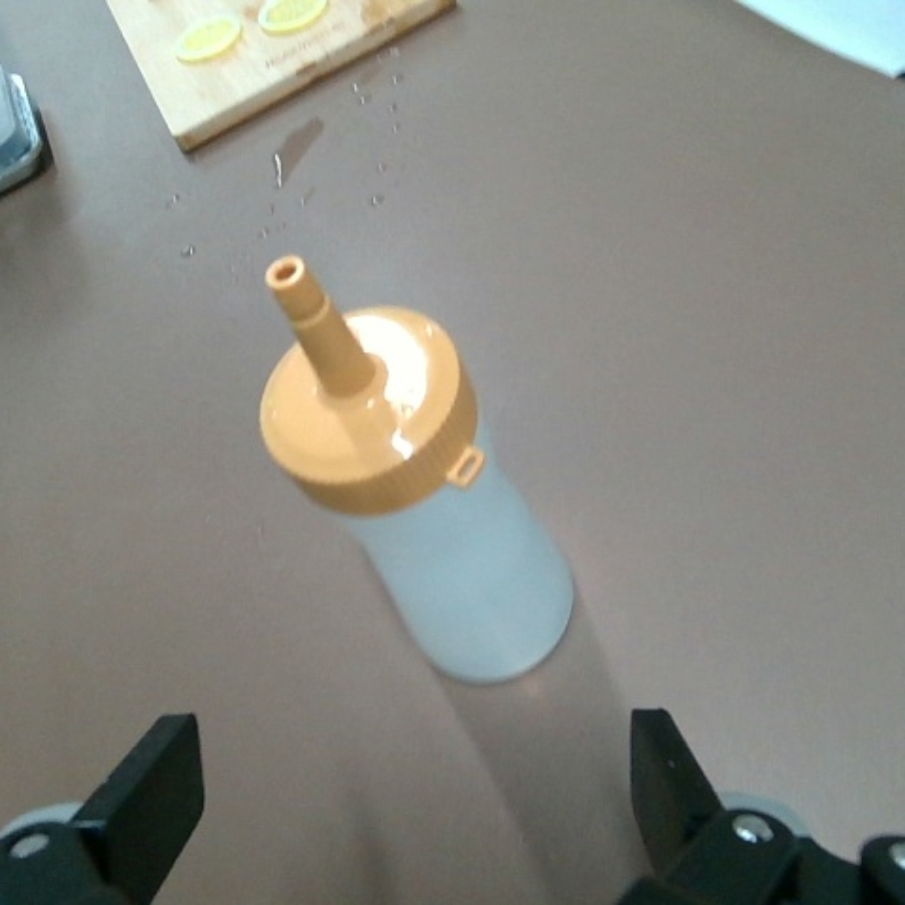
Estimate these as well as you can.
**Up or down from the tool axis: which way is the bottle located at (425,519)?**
You'd move up.

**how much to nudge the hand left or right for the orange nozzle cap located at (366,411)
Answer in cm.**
It's 1.2 centimetres left.

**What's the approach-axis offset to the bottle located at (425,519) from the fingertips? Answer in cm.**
About 2.9 centimetres, forward only.

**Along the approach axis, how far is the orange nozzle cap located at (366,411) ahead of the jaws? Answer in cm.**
Approximately 1.6 centimetres.

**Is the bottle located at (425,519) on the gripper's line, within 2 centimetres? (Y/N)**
N.

